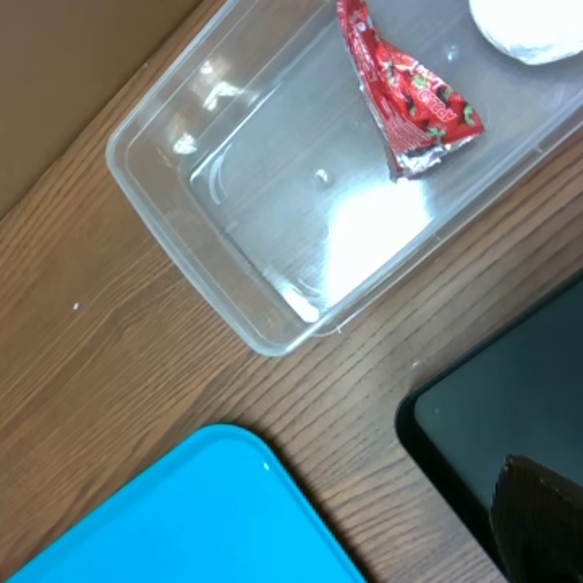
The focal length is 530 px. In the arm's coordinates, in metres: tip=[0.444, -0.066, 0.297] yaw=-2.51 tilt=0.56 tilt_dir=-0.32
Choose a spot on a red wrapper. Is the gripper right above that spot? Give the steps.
Red wrapper: at (426, 119)
Where the gripper would land: (385, 345)
Error right in the image ≈ 0.029 m
Error up in the image ≈ 0.155 m
Image right, in the arm's axes = (cos(yaw), sin(yaw)) = (cos(-2.51), sin(-2.51)) = (-0.807, -0.590)
Image up, in the arm's axes = (-sin(yaw), cos(yaw)) = (0.590, -0.807)
Move = error right * image right + error up * image up = 0.029 * (-0.807, -0.590) + 0.155 * (0.590, -0.807) = (0.068, -0.142) m
New position = tip + move = (0.444, -0.066) + (0.068, -0.142) = (0.512, -0.208) m
Length of the move = sqrt(0.068^2 + (-0.142)^2) = 0.157 m
Lined up (within 0.02 m)? 0.157 >= 0.02, so no
